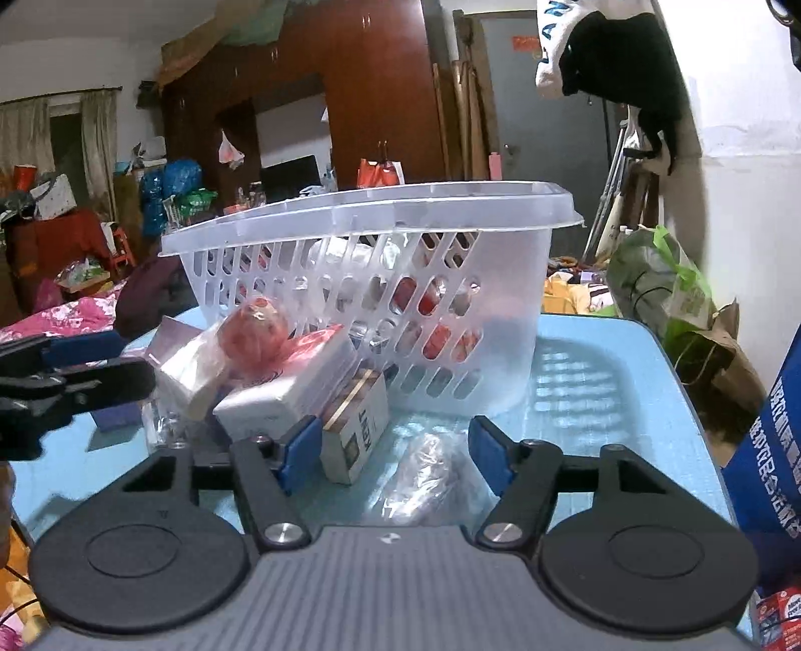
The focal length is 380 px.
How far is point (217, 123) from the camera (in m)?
2.580
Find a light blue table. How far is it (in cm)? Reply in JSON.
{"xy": [601, 391], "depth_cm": 22.8}
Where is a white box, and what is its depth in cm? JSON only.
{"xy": [296, 385], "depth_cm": 16.8}
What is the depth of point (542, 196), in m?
0.151
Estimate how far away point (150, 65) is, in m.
2.542
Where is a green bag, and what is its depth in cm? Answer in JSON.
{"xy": [660, 285], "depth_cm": 71.9}
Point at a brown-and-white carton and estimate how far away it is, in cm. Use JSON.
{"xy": [358, 420], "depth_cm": 18.7}
